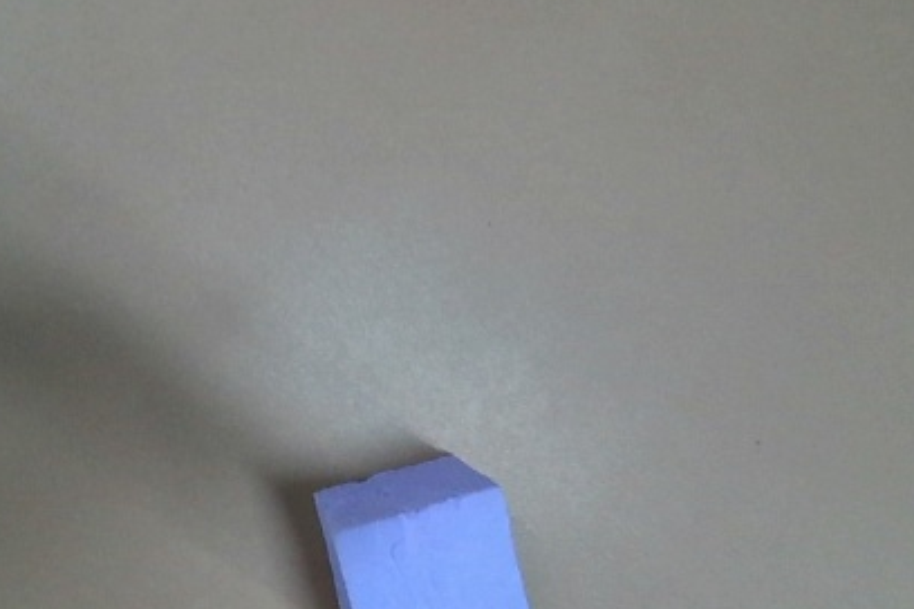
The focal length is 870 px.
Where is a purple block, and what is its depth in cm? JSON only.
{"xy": [428, 576], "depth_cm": 28.4}
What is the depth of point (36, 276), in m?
0.311
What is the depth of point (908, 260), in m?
0.378
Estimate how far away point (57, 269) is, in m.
0.312
